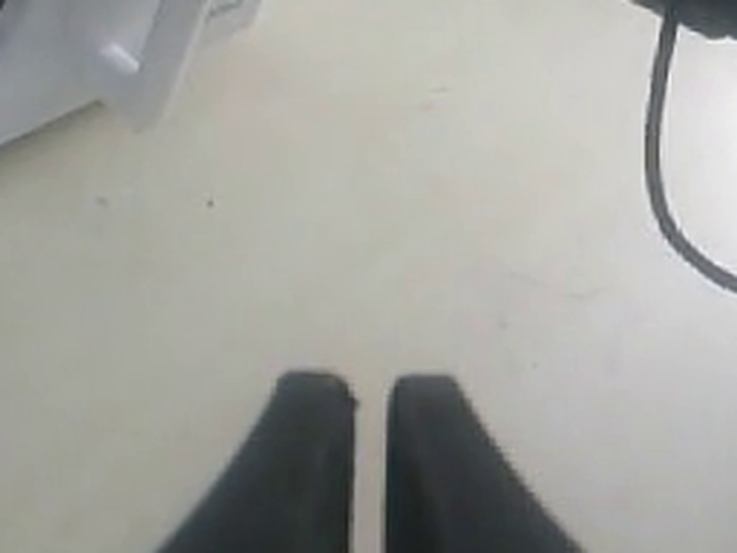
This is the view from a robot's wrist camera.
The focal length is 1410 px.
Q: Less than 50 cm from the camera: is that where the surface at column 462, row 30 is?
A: No.
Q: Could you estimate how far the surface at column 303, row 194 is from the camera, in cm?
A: 61.2 cm.
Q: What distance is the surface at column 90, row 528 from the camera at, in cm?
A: 48.3 cm.
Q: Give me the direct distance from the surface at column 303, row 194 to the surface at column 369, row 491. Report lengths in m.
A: 0.521 m.
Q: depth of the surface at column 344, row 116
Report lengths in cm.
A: 65.2 cm.
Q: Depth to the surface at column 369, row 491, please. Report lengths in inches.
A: 3.7 in.
